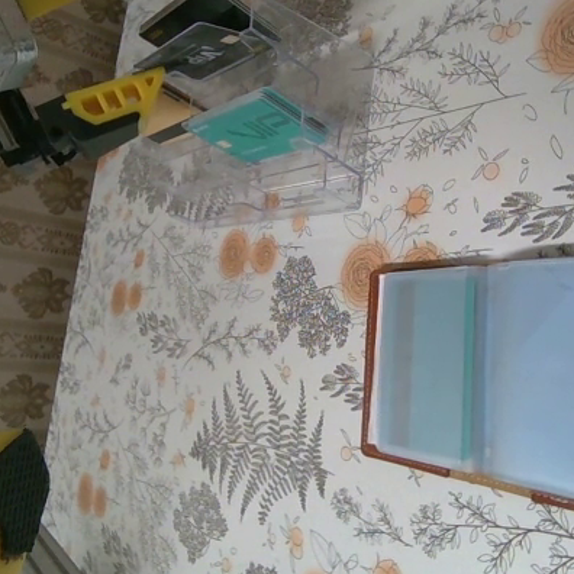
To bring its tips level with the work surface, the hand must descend 180 millimeters.
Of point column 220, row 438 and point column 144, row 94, point column 144, row 94 is higher.
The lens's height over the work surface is 247 millimeters.
